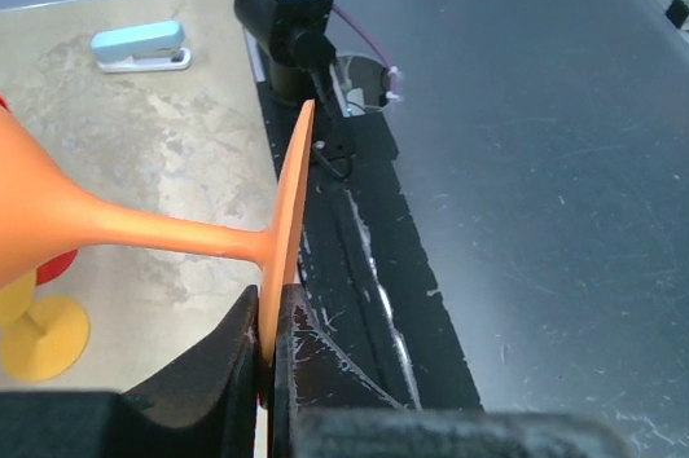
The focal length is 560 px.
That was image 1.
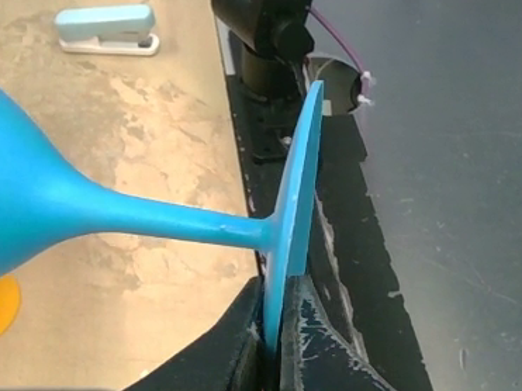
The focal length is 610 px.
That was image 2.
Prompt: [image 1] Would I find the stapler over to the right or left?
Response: left

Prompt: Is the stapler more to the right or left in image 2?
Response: left

